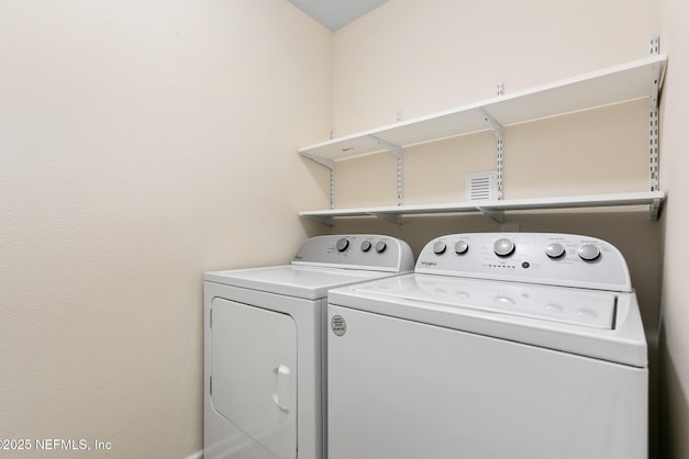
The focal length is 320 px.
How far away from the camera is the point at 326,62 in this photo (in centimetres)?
220

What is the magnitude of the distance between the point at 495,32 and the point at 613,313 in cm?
140

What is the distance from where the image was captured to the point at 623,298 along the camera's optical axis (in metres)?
0.88

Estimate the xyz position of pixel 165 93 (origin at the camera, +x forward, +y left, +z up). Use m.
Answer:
(1.38, 0.77, 0.58)

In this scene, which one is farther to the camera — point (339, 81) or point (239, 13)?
point (339, 81)

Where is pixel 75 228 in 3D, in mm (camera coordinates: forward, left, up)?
(1124, 950, 2)

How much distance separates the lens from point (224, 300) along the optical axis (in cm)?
135

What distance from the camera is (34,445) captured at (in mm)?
1038

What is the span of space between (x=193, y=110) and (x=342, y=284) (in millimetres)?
1077

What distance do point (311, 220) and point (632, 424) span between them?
5.64 feet

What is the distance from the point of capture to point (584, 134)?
51.7 inches

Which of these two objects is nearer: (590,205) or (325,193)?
(590,205)

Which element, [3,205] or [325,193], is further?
[325,193]

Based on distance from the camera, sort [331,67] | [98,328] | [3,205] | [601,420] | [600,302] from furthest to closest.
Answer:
[331,67] → [98,328] → [3,205] → [600,302] → [601,420]

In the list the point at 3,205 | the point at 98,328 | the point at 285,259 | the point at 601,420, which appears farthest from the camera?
the point at 285,259

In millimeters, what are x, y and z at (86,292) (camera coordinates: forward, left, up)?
(1145, 929, -228)

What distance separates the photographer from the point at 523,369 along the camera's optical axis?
24.9 inches

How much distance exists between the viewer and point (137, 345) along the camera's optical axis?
127 centimetres

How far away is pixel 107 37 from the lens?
1210 mm

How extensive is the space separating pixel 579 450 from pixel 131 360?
1.44m

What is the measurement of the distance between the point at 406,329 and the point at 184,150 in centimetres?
124

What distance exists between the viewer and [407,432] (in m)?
0.78

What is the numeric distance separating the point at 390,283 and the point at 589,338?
2.10 ft
